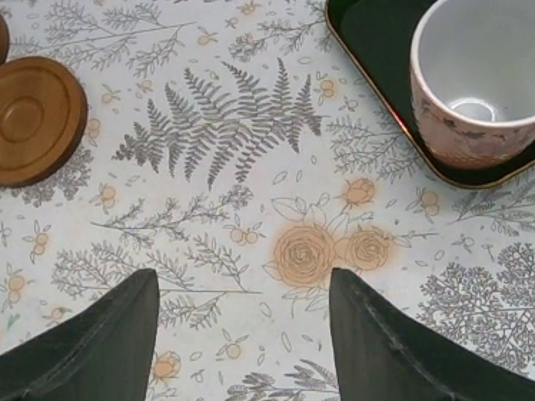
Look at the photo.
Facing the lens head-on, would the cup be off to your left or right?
left
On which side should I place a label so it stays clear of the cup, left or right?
left
